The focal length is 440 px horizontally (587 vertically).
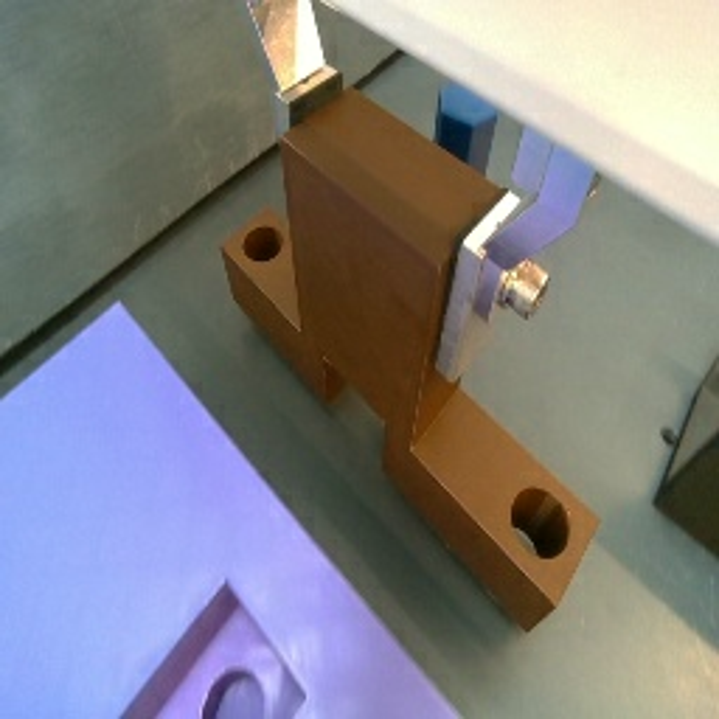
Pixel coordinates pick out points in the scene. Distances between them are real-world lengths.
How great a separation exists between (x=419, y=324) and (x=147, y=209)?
0.203 m

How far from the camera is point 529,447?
8.09 inches

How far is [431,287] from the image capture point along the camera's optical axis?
0.120m

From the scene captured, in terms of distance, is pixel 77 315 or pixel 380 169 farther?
pixel 77 315

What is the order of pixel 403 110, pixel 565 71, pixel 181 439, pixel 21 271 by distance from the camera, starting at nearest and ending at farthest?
pixel 565 71
pixel 181 439
pixel 21 271
pixel 403 110

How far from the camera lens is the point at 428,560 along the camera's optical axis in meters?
0.183

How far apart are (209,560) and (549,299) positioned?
0.207 metres

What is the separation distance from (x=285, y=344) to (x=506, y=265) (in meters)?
0.138

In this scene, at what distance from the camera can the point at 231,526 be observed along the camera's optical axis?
0.441 ft

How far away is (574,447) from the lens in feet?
0.673

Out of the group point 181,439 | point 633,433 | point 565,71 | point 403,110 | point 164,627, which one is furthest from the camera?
point 403,110

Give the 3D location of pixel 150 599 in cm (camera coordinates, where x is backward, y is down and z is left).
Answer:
(-12.5, 5.1, 5.8)

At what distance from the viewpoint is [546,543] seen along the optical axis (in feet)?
0.602

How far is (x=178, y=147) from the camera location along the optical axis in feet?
0.890

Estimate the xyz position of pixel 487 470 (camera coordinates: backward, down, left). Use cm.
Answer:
(-17.5, 3.2, -5.4)

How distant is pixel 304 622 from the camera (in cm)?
12.2

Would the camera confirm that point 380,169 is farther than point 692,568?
No

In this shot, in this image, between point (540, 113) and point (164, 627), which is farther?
point (164, 627)

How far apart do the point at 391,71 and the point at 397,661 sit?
0.349 metres

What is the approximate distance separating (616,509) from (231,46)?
0.980 ft

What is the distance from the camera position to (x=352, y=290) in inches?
6.01

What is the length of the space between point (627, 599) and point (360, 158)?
16.5 centimetres

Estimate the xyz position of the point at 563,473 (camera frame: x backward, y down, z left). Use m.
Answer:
(-0.199, 0.038, -0.097)
